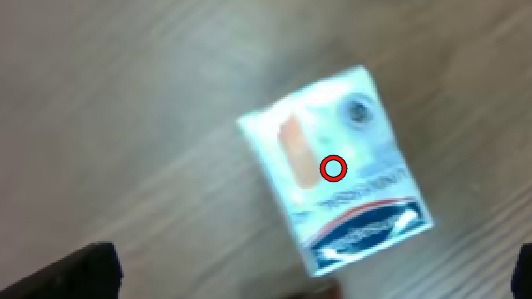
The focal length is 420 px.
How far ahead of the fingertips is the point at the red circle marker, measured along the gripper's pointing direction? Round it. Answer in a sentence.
I'd say 14 centimeters.

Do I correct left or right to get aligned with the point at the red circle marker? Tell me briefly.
Looks like right.

